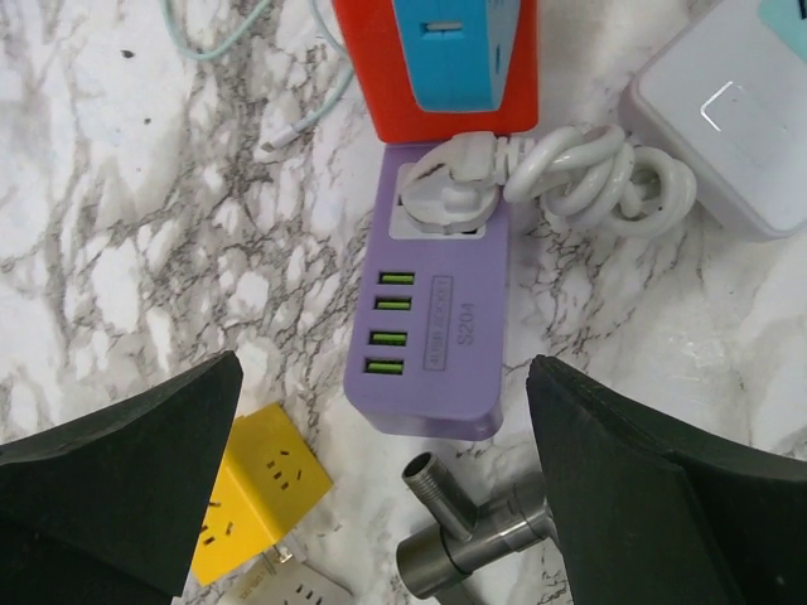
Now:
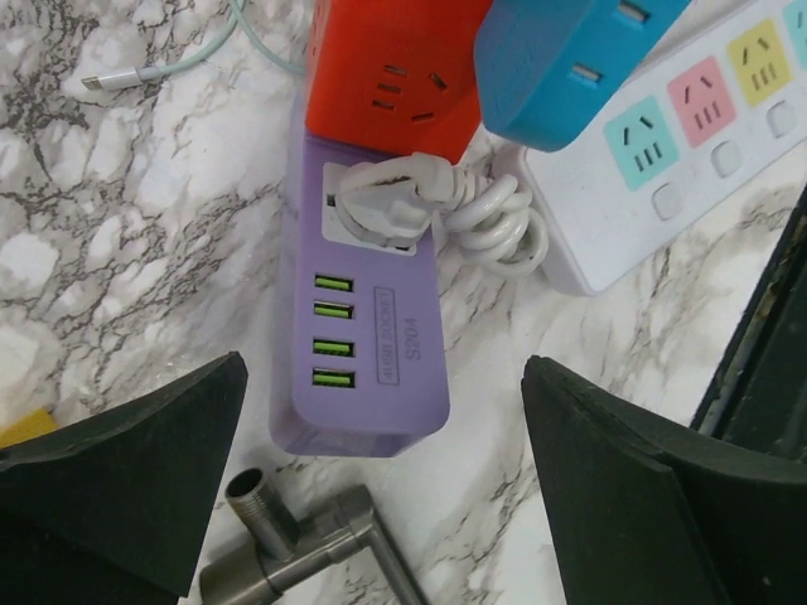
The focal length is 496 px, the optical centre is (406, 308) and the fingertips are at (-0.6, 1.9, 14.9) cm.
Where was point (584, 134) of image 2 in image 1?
[718, 29]
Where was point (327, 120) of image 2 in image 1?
[387, 127]
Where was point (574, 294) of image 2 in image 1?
[760, 238]
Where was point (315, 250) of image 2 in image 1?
[381, 250]
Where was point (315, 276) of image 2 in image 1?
[380, 274]
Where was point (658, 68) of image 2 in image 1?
out of view
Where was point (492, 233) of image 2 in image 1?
[575, 193]
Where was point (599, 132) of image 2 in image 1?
[750, 17]
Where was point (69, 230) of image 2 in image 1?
[273, 263]
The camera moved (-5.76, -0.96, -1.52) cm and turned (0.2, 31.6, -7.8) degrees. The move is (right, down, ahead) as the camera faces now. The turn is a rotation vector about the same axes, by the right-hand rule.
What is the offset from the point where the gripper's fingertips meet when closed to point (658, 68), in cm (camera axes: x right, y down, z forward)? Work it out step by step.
In image 1: out of view, so can't triangulate
Depth ≈ 22.8 cm
Right of the camera ≈ 11.8 cm
Down from the camera ≈ -11.2 cm
Offset = (right, down, depth) − fingertips = (11.8, -11.2, 22.8) − (-0.6, 1.9, 14.9) = (12.4, -13.1, 7.9) cm
Between the fingers? no
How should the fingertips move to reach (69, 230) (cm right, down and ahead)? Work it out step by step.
In image 1: (273, 263)
Lens distortion: small
Without the rotation = (273, 263) rotated by (-0.2, -31.6, 7.8) degrees = (-105, 199)
Disparity in x = -105 − 69 = -174 px
Pixels from centre = -105 − 406 = -511 px
Depth = (focal length × move right − pixels from centre × move ahead) ÷ disparity = (496 × (-5.76) − (-511) × (-1.52)) ÷ (-174) = (-2856.96 − 776.72) ÷ (-174) = -3633.68 ÷ (-174) = 20.9 cm
Right of the camera ≈ -14.4 cm
Down from the camera ≈ -3.4 cm
Offset = (right, down, depth) − fingertips = (-14.4, -3.4, 20.9) − (-0.6, 1.9, 14.9) = (-13.8, -5.3, 6.0) cm
Between the fingers? no
